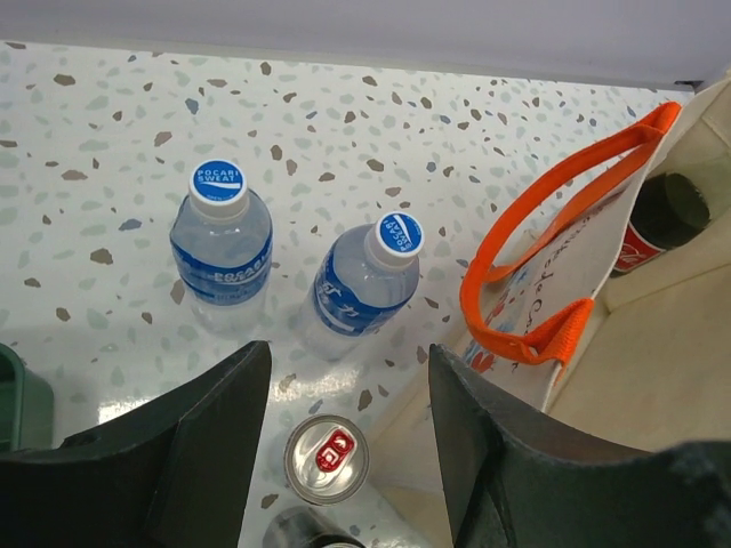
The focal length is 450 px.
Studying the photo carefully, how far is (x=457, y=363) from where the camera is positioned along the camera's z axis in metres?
0.120

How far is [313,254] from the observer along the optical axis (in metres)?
0.456

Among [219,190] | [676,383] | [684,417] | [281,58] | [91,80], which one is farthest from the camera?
[281,58]

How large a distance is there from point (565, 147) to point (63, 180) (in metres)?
0.603

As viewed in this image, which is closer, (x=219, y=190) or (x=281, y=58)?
(x=219, y=190)

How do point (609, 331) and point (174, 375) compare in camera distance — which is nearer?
point (174, 375)

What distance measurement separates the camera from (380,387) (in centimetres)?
42.5

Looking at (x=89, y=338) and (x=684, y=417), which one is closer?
(x=684, y=417)

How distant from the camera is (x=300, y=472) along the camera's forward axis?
25.8cm

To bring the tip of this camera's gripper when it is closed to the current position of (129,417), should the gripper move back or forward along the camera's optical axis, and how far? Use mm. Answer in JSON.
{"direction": "back", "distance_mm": 63}

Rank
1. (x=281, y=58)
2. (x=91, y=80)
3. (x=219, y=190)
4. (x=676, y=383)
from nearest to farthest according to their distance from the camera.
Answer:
(x=219, y=190) → (x=676, y=383) → (x=91, y=80) → (x=281, y=58)

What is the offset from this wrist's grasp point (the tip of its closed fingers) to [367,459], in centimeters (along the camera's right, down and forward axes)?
(0.5, 8.7, 12.3)

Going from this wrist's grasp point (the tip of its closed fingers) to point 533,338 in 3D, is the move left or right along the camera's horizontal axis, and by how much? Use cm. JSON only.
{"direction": "right", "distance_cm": 8.7}

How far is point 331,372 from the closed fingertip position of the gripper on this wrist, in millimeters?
278

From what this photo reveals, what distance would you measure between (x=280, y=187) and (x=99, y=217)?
17.2 cm

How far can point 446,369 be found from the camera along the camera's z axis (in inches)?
4.61

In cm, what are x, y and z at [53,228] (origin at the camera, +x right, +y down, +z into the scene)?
(-28.7, -4.4, 39.5)

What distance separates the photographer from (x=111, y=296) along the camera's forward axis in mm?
388

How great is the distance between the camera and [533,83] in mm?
649

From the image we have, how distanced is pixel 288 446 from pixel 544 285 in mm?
186

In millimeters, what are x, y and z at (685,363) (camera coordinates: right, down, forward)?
(259, 71, 365)

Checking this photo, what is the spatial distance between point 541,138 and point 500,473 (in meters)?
0.622

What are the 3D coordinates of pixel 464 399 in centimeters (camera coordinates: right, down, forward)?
(2.0, 2.6, 9.6)

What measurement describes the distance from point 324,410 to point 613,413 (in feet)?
0.850

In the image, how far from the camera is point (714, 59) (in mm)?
746

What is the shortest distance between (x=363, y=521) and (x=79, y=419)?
0.246 metres

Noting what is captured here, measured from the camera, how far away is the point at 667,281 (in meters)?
0.425
